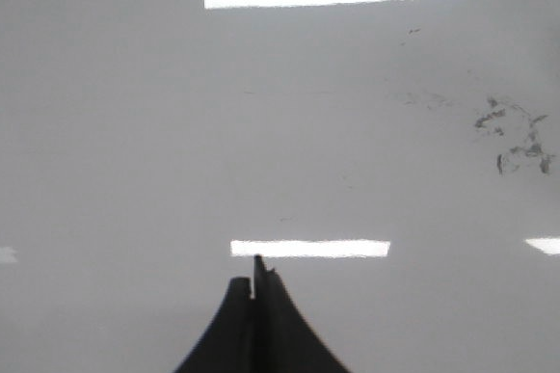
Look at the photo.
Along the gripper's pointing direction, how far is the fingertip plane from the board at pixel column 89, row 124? 25.9 centimetres
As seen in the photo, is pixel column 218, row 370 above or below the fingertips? below
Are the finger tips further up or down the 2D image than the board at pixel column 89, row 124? down
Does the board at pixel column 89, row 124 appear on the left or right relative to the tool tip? left
